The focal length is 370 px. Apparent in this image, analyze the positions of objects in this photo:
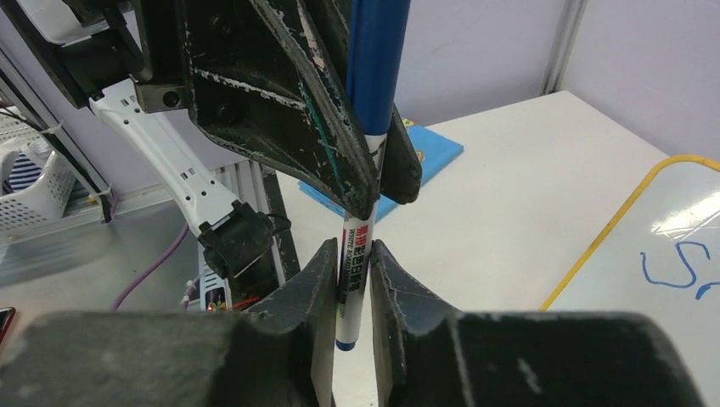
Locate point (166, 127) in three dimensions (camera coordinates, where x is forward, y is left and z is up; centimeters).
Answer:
(43.7, 22.9, 9.3)

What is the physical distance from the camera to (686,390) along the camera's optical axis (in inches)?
1.20

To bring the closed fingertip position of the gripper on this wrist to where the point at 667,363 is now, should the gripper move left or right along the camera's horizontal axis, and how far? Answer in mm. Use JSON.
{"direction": "right", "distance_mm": 28}

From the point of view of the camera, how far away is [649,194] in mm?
330

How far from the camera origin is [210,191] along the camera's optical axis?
44.4cm

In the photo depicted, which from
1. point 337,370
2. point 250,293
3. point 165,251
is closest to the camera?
point 337,370

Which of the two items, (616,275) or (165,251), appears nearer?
(616,275)

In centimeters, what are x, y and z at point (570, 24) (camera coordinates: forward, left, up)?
(78.1, -45.7, 38.9)

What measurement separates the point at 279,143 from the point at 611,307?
1.210 feet

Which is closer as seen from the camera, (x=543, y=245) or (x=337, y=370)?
(x=337, y=370)

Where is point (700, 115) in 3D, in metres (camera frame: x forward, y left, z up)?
(0.618, -0.580, 0.151)

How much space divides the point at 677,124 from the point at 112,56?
0.889m

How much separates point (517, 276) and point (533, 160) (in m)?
0.275

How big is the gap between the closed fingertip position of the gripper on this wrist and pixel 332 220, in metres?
0.488

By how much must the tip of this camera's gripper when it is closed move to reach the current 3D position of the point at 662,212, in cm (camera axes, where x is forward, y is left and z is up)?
(17.4, -27.2, 1.0)

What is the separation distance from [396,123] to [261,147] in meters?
0.050

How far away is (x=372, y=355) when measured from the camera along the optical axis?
467 millimetres

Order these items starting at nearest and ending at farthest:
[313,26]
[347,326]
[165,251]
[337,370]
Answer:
[313,26]
[347,326]
[337,370]
[165,251]

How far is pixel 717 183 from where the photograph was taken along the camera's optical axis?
0.983ft

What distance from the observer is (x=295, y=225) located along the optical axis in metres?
0.635

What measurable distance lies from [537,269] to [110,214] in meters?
0.746

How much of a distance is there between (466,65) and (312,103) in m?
0.789

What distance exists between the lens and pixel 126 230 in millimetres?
665

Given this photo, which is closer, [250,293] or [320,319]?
[320,319]

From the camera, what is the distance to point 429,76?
789 millimetres

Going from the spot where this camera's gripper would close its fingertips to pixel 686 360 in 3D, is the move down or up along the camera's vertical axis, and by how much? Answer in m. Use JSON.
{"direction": "down", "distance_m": 0.116}

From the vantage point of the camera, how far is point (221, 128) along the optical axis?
0.134 meters
